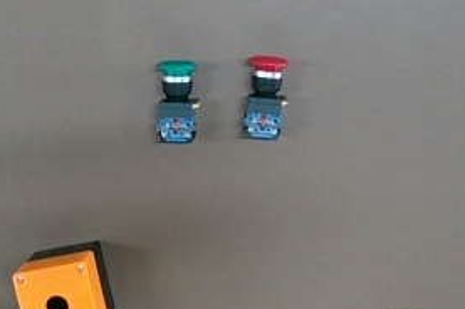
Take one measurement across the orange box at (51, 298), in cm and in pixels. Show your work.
Physical size: about 8.7 cm
Endpoints: (20, 306), (110, 286)
Size in the image = sqrt((110 - 20)^2 + (306 - 286)^2) = 92 px
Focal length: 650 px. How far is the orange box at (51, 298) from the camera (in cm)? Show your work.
Depth = focal length * physical size / size in the image = 650 * 8.7 / 92 = 61.5 cm
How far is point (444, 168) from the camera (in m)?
0.659
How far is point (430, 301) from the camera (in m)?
0.674
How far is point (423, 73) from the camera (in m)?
0.650
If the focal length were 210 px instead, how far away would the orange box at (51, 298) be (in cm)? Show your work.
Depth = focal length * physical size / size in the image = 210 * 8.7 / 92 = 19.9 cm
